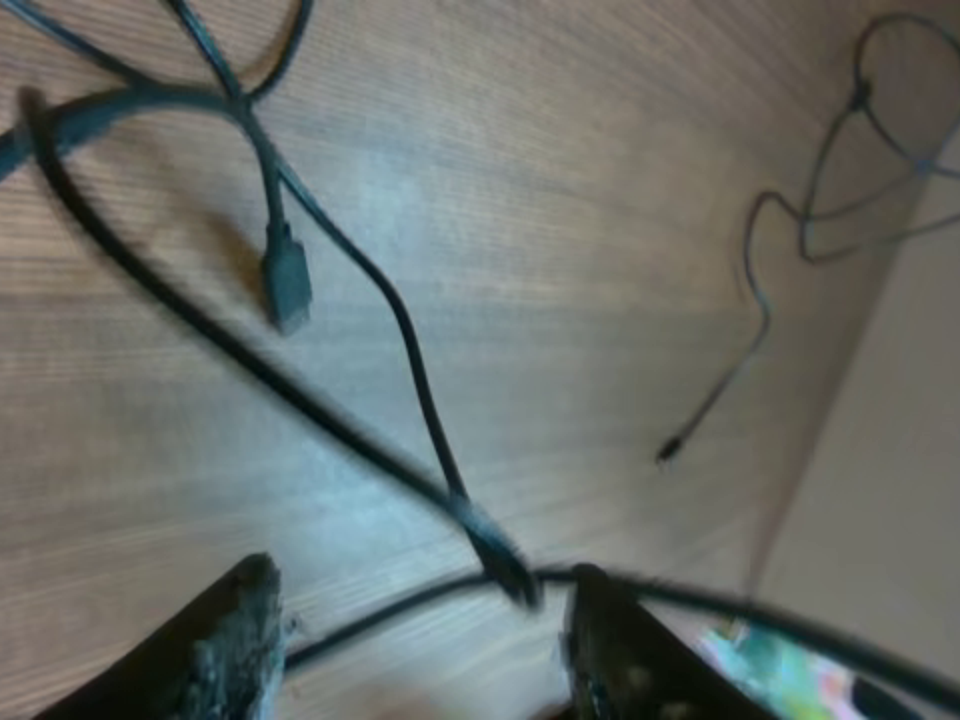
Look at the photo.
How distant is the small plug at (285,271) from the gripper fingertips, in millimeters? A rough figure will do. Approximately 140 millimetres
